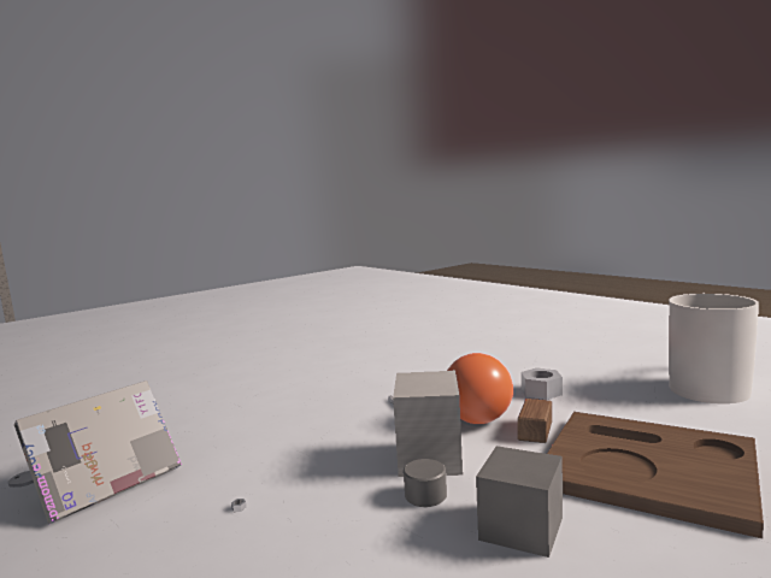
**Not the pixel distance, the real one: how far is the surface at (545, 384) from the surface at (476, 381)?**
11.1 cm

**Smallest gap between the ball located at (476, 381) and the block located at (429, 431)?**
1.5 cm

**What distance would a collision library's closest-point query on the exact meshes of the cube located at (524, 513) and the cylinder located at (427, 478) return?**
3.6 cm

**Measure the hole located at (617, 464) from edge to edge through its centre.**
5.3 cm

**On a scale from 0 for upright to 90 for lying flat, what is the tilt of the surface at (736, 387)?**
3 degrees

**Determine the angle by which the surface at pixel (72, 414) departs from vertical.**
34 degrees

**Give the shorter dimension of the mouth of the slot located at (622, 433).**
1.9 cm

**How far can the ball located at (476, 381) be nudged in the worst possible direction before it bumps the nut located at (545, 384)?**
4.6 cm

